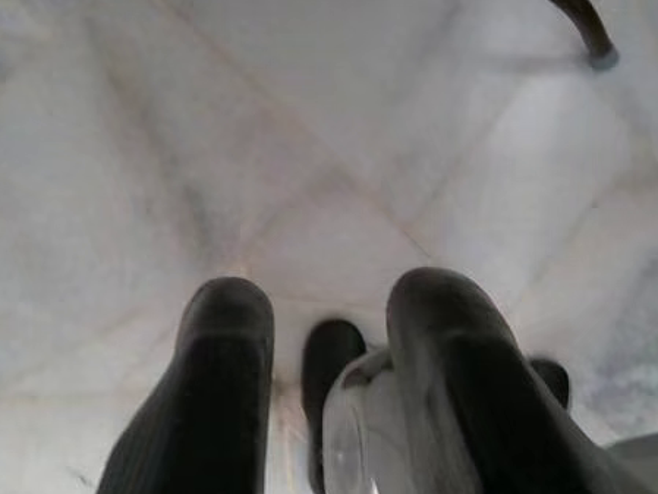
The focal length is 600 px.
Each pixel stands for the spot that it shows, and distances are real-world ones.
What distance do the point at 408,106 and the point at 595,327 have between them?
1.029ft

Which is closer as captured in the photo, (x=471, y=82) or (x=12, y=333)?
(x=12, y=333)

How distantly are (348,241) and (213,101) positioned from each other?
20.0 centimetres

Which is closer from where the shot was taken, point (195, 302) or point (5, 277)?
point (195, 302)

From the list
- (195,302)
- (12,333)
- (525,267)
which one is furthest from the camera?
(525,267)

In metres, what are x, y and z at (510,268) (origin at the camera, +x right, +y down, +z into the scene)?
(0.194, 0.024, 0.655)

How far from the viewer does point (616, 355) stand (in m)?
0.666

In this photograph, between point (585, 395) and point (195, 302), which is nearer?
point (195, 302)

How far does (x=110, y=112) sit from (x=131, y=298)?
0.191m

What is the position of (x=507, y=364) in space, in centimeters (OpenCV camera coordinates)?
(2.2, 1.5, 7.5)

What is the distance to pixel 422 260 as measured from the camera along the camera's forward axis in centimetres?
64.3

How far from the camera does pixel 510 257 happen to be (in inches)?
25.84

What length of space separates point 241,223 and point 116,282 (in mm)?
140

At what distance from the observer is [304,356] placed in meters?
0.622

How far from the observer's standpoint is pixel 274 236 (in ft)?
2.038

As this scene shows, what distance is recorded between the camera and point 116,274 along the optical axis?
59.8cm

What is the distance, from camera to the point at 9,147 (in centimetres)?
59.0

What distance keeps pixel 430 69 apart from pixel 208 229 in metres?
0.288

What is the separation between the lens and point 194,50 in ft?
2.030

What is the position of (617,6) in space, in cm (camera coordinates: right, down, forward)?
(31.4, -26.2, 68.7)

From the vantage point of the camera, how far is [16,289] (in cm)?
58.5

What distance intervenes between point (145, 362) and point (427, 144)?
37.1 cm

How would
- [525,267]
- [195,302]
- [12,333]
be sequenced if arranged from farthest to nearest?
[525,267]
[12,333]
[195,302]
